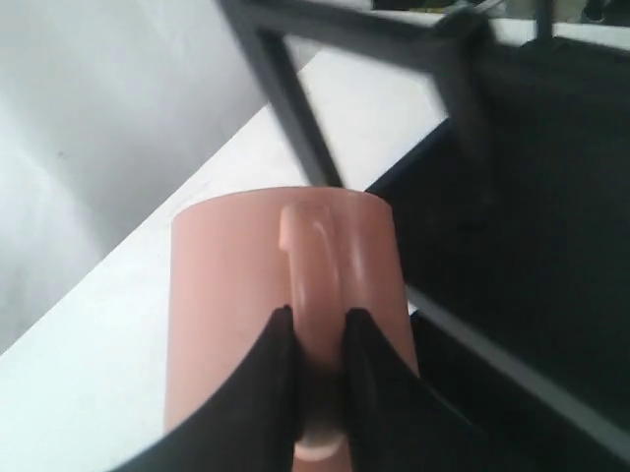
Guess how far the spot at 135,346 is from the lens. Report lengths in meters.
Around 0.498 meters
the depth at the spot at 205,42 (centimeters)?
Around 68.9 centimeters
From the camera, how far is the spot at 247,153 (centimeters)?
Around 68.1 centimeters
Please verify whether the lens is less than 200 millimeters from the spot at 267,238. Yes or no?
Yes
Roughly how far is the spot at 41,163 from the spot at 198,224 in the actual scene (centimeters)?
Around 53.2 centimeters
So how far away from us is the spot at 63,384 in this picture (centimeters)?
Around 49.0 centimeters
